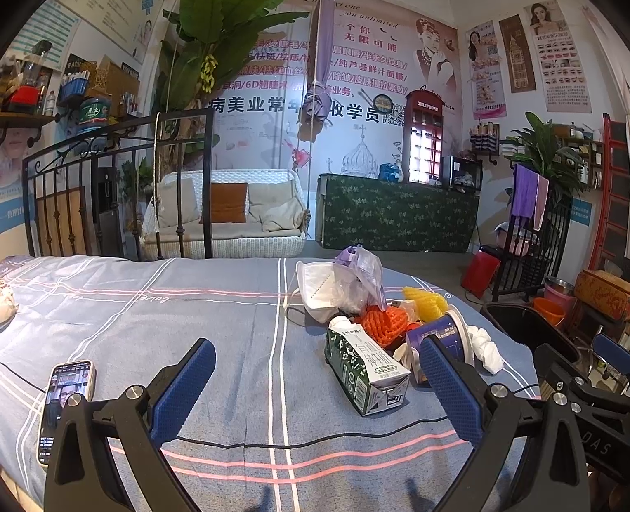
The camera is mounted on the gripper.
Guess how far the blue striped sheet @ <172, 312> is from the lens. 35 centimeters
Guess how far the white face mask @ <316, 285> is from the lens. 34 centimeters
Guess how far the surface at <108, 283> is from the lens. 41 centimeters
Guess how far the green milk carton @ <366, 371> is from the lens. 19 centimeters
Guess how far the iron headboard @ <208, 185> is from the lens. 88 centimeters
Guess how far the surface at <287, 221> is from the lens. 155 centimeters
Find the real distance, not the image one, between the blue striped sheet @ <172, 312> and the green milk carton @ <366, 371>. 31 centimeters
Quick sanity check: the surface at <451, 263> more than 480 centimeters out from the camera? no
